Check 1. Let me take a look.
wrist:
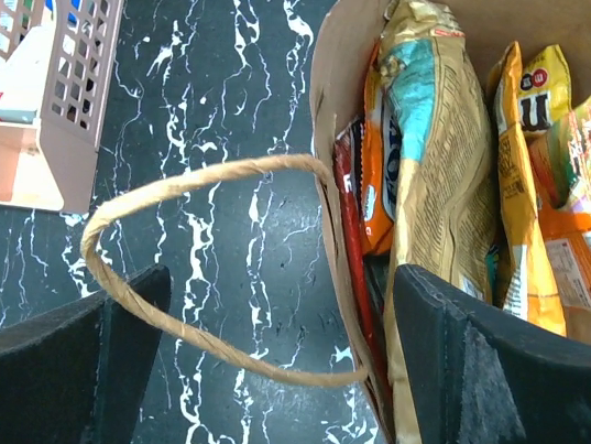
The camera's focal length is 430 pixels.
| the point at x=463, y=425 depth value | 94 mm. |
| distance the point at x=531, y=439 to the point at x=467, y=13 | 252 mm. |
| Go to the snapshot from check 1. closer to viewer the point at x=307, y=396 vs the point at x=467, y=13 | The point at x=467, y=13. |
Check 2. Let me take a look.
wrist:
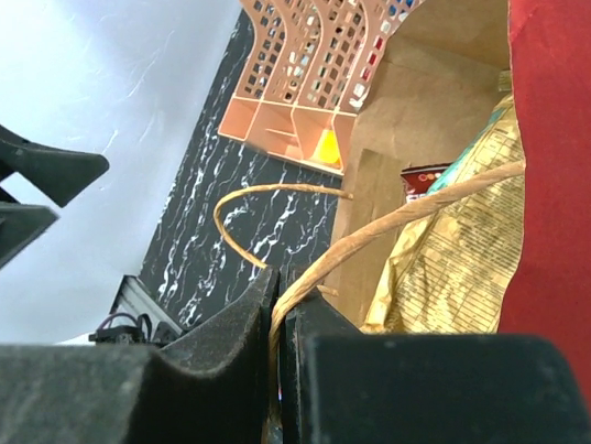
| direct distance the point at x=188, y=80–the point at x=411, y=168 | 738 mm. |
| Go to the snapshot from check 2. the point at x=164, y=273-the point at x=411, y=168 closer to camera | The point at x=411, y=168. |
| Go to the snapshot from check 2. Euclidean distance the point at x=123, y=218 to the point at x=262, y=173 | 376 mm. |
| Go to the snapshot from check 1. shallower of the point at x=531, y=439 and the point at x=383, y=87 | The point at x=531, y=439. |
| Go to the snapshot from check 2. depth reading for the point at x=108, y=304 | 955 mm. |
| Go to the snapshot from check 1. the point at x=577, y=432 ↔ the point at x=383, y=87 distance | 216 mm. |
